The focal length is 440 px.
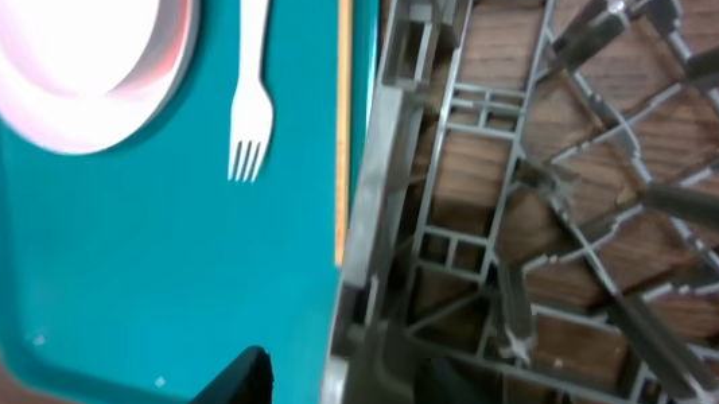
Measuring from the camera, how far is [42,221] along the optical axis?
31.7 centimetres

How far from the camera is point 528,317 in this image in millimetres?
186

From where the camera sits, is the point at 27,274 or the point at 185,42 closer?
the point at 185,42

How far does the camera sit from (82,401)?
311 millimetres

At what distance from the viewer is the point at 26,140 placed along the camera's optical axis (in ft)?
1.024

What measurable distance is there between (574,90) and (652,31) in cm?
3.8

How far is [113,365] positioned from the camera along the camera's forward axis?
316 millimetres

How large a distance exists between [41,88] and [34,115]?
0.227 ft

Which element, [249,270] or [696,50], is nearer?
[696,50]

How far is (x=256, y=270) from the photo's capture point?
0.272 metres

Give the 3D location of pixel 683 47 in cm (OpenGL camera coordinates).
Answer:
(13.9, 6.6, -19.4)

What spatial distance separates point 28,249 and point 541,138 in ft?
1.207

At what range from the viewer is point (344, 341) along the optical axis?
0.493 ft

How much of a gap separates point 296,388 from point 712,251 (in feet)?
0.765

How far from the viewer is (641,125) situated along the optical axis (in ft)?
0.662

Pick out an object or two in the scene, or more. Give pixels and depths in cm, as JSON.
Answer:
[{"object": "rack wall", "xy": [372, 306], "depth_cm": 16.0}]

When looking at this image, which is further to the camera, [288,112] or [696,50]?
[288,112]

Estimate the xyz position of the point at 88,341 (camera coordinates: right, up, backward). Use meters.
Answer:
(-0.207, -0.106, -0.319)
